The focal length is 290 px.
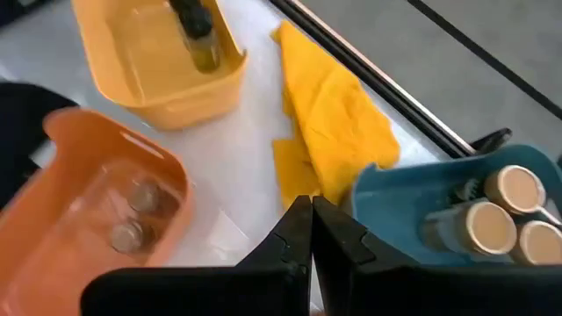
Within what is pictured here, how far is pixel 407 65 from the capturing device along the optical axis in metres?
1.568

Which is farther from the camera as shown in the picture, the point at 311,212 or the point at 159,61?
the point at 159,61

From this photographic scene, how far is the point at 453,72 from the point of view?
62.41 inches

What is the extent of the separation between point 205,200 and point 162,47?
10.94 inches

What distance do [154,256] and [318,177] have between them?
0.223m

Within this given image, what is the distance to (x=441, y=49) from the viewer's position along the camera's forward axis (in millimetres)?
1625

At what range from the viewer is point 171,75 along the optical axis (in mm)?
474

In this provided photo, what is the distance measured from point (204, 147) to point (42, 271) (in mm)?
265

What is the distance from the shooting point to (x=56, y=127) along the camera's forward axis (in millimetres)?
322

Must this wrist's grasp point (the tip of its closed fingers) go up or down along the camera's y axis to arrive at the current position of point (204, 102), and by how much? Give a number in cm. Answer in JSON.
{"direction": "up", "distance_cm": 9.3}

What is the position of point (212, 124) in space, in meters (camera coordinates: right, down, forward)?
(-0.119, -0.055, 0.458)

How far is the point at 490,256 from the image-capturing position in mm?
337

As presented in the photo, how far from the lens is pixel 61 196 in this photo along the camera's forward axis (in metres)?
0.373

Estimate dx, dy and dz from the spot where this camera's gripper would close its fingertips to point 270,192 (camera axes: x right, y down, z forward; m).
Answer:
(-0.034, 0.033, 0.325)

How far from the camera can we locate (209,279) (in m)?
0.035

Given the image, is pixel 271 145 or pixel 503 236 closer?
pixel 503 236

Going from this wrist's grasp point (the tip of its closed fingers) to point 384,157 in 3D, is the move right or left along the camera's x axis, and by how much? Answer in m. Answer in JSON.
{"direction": "right", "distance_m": 0.135}

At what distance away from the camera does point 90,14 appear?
1.298 feet

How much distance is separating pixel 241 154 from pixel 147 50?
248 mm

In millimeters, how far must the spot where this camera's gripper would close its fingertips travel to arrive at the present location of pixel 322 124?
327

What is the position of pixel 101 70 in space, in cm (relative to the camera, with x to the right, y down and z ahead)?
(-23.4, -11.1, 35.6)

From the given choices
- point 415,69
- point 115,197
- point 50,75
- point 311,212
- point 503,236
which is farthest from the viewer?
point 415,69

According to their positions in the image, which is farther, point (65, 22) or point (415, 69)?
point (415, 69)

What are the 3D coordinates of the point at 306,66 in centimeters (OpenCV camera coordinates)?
(3.3, -15.5, 47.8)

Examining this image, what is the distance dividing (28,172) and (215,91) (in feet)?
0.978

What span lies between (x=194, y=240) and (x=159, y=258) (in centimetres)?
8.1

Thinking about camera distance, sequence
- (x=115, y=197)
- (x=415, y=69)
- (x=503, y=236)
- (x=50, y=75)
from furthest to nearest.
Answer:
(x=415, y=69), (x=50, y=75), (x=115, y=197), (x=503, y=236)
